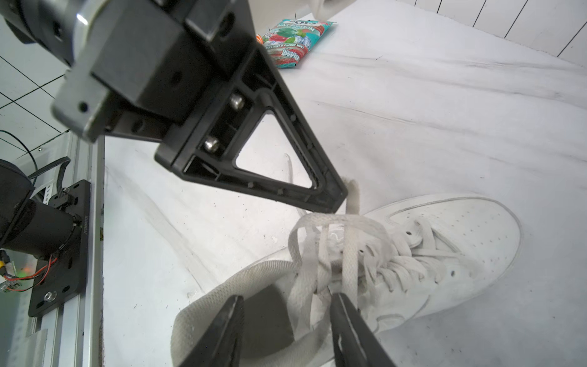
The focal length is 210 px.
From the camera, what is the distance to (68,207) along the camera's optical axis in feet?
1.100

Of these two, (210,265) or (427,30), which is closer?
(210,265)

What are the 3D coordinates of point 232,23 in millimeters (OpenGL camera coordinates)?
(-22, 53, -74)

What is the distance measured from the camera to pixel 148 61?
0.062m

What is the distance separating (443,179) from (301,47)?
34.0 cm

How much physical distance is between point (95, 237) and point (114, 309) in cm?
12.3

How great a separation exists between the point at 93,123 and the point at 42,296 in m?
0.377

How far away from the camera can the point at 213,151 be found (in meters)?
0.095

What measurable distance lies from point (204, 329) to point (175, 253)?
170 mm

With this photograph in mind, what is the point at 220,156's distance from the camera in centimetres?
9.8

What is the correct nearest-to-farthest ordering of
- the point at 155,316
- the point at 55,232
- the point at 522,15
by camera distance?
the point at 155,316, the point at 55,232, the point at 522,15

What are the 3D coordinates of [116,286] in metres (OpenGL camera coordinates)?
(-0.232, -0.126, -0.264)

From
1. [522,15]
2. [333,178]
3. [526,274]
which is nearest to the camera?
[333,178]

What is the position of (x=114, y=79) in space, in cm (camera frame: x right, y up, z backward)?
(-5.3, 2.8, -6.0)

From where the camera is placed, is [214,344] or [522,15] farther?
[522,15]

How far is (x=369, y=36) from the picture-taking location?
43.4cm

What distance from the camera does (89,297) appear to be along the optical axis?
10.39 inches

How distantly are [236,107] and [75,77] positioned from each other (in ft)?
0.164

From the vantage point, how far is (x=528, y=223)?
0.721 feet

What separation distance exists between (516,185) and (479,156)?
0.046 m

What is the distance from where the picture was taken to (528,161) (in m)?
0.251

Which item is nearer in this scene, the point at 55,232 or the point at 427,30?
the point at 55,232

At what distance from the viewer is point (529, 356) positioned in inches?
6.83
